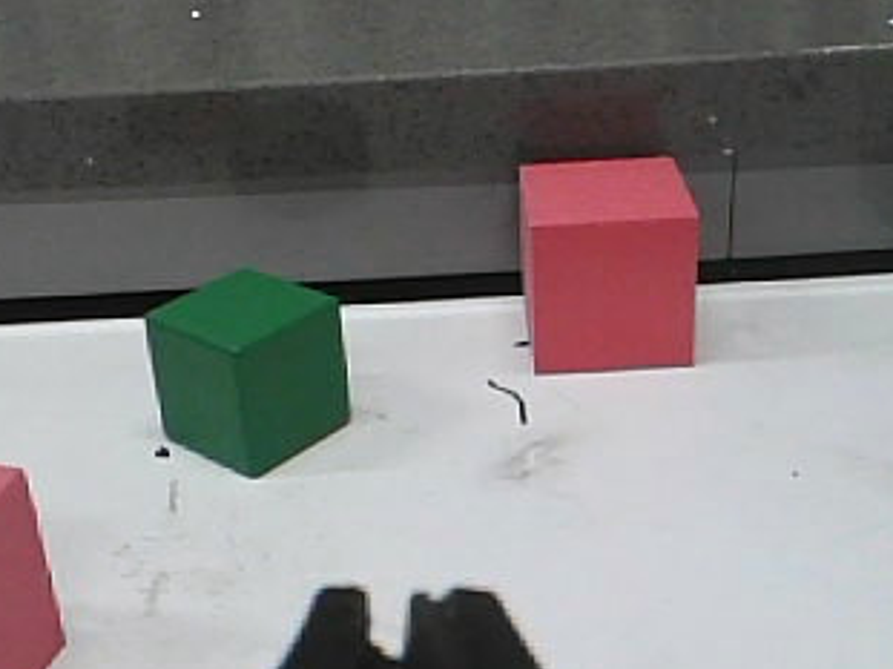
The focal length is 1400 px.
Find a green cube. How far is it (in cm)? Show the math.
Pixel: (251, 368)
Edge pixels: (235, 274), (263, 470)
Apparent size = sqrt((263 - 235)^2 + (470 - 274)^2) = 198 px
Physical size ≈ 7.0 cm
Distance from the camera = focal length * physical size / apparent size = 1400 * 7.0 / 198 = 49.5 cm
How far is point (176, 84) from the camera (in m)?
0.544
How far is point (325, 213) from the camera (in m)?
0.567
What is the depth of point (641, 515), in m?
0.436
